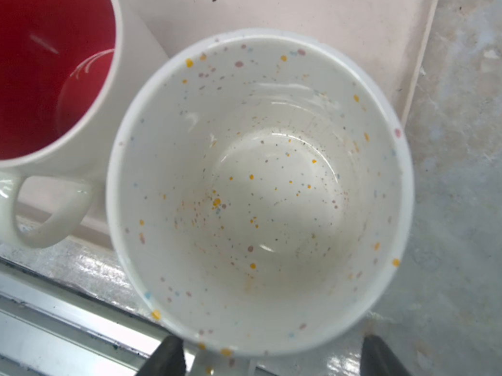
Operator: distance from fingertips to the speckled mug at (x=259, y=190)? Roughly is fine.
Robot: approx. 10 cm
